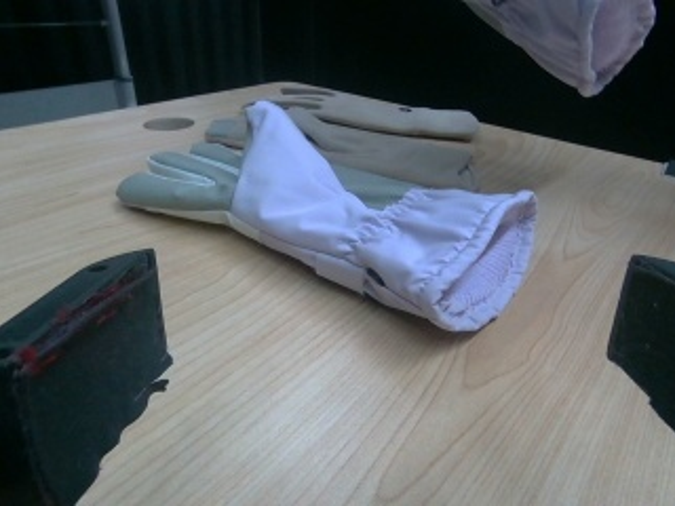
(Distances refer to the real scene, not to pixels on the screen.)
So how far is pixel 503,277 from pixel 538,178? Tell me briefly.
Around 19.5 centimetres.
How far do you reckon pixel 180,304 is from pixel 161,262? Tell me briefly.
Roughly 4.1 centimetres in a straight line.
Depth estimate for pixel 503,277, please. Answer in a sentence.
It's about 21.1 centimetres away.
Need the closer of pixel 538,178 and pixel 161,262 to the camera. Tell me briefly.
Looks like pixel 161,262.
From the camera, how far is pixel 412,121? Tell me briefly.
Depth: 46.2 centimetres.
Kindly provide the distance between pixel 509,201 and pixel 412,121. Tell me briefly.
About 28.5 centimetres, straight-line.
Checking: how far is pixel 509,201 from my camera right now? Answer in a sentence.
That's 19.9 centimetres.
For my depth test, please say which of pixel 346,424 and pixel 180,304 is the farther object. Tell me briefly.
Pixel 180,304, I'd say.
